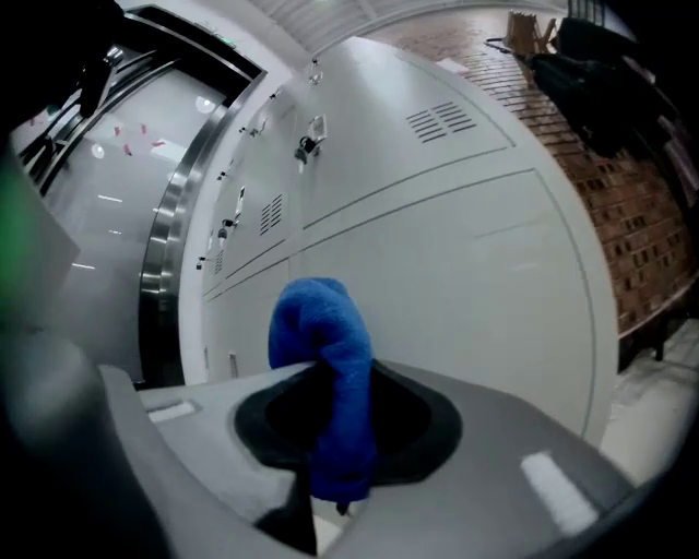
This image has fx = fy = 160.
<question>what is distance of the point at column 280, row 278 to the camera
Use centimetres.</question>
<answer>22.4 centimetres.</answer>
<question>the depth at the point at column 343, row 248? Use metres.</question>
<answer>0.172 metres.</answer>
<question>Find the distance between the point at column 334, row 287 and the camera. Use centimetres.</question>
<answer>10.8 centimetres.</answer>
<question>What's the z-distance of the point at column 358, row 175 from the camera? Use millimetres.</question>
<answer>177 millimetres.</answer>
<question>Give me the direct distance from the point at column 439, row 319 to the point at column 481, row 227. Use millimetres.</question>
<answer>79 millimetres.</answer>
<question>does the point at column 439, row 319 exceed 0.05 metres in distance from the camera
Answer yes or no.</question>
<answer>Yes.</answer>
